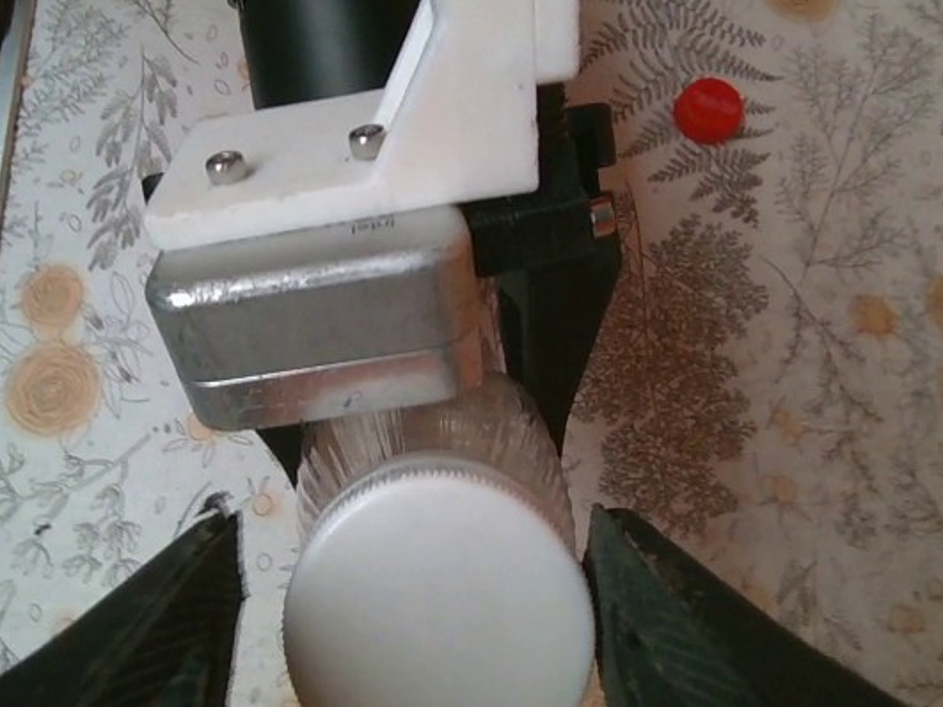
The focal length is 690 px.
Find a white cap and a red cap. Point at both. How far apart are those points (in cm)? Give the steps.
White cap: pixel (437, 601), depth ~ 8.2 cm
Red cap: pixel (707, 111), depth ~ 32.1 cm
Gap across the image ~ 19.0 cm
Depth gap = 32.1 - 8.2 = 23.9 cm
Total distance = sqrt(gap across the image**2 + depth gap**2) = sqrt(19.0**2 + 23.9**2) = 30.5 cm
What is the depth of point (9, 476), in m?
0.282
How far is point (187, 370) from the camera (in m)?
0.088
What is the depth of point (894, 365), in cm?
30.6
